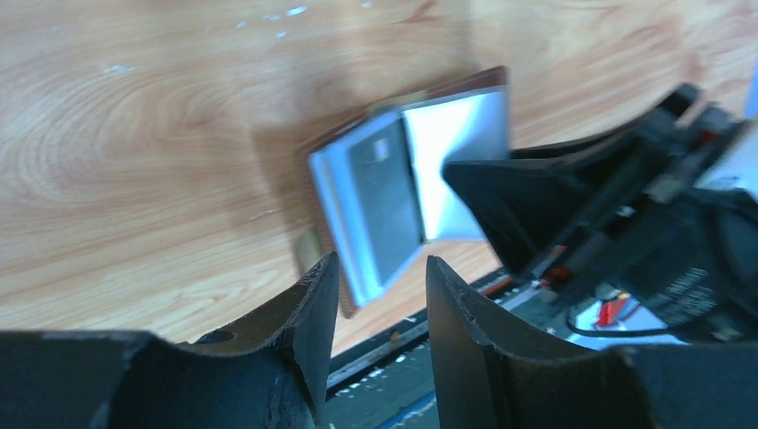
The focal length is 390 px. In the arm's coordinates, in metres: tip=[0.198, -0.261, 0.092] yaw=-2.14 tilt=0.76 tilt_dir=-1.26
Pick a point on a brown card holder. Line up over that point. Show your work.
Brown card holder: at (311, 250)
Going straight down, the gripper lands at: (326, 221)
Error right in the image ≈ 0.003 m
Error up in the image ≈ -0.028 m
Image right, in the arm's axes = (cos(yaw), sin(yaw)) = (cos(-2.14), sin(-2.14)) = (-0.539, -0.842)
Image up, in the arm's axes = (-sin(yaw), cos(yaw)) = (0.842, -0.539)
Move = error right × image right + error up × image up = 0.003 × (-0.539, -0.842) + (-0.028) × (0.842, -0.539) = (-0.025, 0.013) m
New position = tip + move = (0.198, -0.261) + (-0.025, 0.013) = (0.173, -0.248) m
Length of the move = √((-0.025)² + 0.013²) = 0.028 m
Lined up to begin with (within 0.02 m)? 0.028 ≥ 0.02, so no
